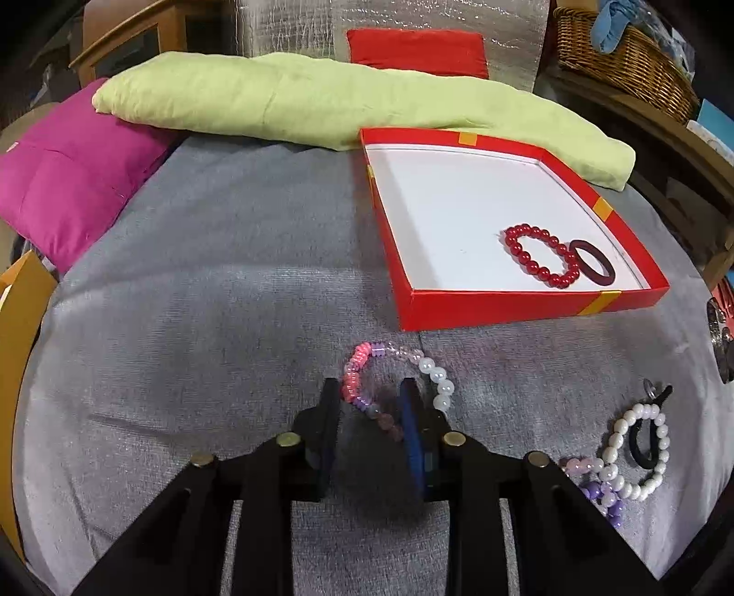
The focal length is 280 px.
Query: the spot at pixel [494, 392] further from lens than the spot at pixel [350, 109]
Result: no
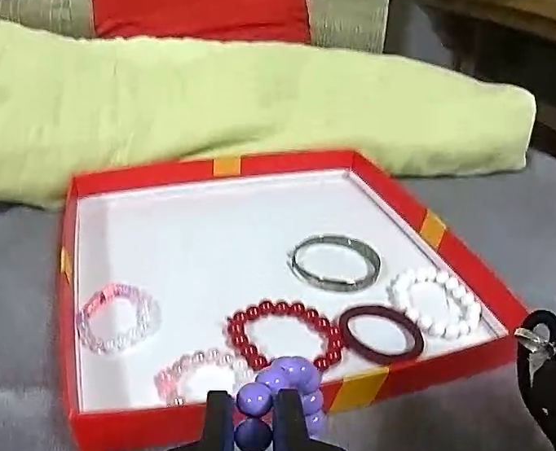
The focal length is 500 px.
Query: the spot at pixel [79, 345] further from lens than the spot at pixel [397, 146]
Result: no
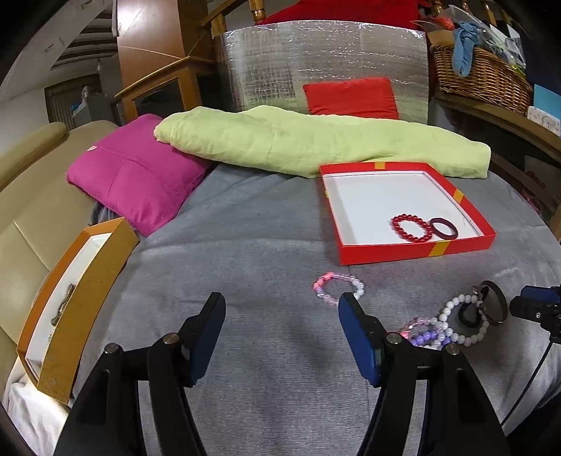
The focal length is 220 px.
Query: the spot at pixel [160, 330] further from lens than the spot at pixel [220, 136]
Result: no
